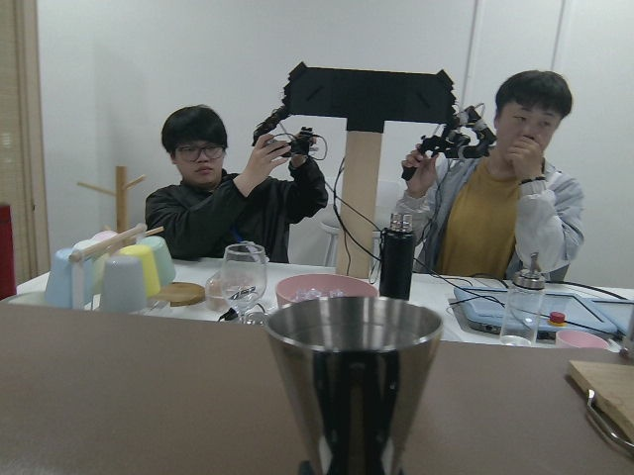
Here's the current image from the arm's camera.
Find how much deeper the spot at (169, 44) is than the spot at (195, 170) in this image.
(A) 1.04m
(B) 2.09m
A
Please report the distance between the lens and the spot at (316, 32).
(A) 2.37m
(B) 4.46m
A
I want to know how far the spot at (607, 116) is from the camera.
(A) 1.34m
(B) 2.39m
B
At what distance from the camera does the spot at (524, 311) appear?
(A) 2.53m
(B) 1.17m
(C) 1.72m
(D) 0.79m
D
Who is nearer to the camera, the spot at (193, 76) or the spot at (343, 189)?
(A) the spot at (193, 76)
(B) the spot at (343, 189)
B
